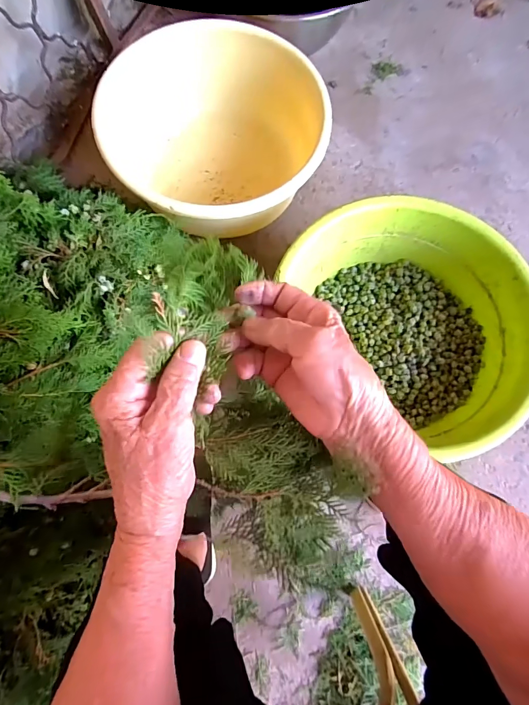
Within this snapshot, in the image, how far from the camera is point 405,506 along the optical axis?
233mm

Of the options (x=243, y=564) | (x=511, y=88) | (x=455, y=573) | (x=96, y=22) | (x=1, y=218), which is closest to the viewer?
(x=455, y=573)

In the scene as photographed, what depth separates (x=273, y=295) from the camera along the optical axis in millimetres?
281

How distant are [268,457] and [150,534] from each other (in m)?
0.090

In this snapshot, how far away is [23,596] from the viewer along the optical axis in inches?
22.98

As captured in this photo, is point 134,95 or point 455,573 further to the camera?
point 134,95

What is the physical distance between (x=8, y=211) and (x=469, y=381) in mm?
826

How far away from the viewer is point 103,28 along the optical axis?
83.2 centimetres

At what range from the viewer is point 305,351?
0.763 ft

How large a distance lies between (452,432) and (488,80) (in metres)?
0.930

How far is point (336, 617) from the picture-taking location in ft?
2.102

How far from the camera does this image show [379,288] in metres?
0.754

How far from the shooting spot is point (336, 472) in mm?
248

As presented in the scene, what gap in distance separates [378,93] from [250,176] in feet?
1.291

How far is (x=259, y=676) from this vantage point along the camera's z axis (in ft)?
2.021

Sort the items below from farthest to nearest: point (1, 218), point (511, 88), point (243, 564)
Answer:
point (511, 88) > point (1, 218) > point (243, 564)

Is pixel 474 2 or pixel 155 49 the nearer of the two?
pixel 155 49

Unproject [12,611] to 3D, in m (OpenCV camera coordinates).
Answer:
(-0.396, 0.408, 0.586)

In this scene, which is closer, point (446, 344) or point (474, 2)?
point (446, 344)

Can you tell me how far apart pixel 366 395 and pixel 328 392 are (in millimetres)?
23

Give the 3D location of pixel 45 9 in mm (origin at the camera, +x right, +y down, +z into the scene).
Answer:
(-458, -719, 780)

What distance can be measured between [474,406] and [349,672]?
48.5 cm

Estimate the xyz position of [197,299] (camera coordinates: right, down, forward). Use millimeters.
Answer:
(-46, -36, 253)
